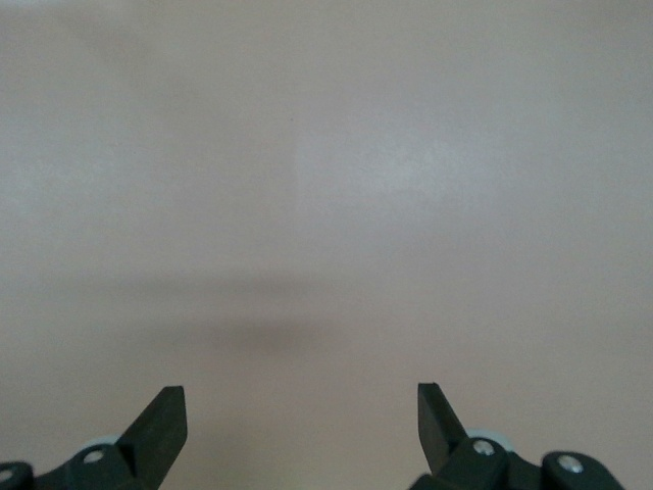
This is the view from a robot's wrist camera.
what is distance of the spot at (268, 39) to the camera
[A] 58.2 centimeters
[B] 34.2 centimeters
[A]
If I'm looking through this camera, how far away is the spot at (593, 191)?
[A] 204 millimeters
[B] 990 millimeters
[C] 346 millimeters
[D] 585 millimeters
[D]
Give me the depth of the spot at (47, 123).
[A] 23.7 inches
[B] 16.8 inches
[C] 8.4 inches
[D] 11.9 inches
[A]
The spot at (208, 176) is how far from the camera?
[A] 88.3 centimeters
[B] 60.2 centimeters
[B]
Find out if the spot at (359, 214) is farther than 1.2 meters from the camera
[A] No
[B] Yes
[A]
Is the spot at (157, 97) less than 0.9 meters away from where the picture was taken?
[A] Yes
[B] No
[A]
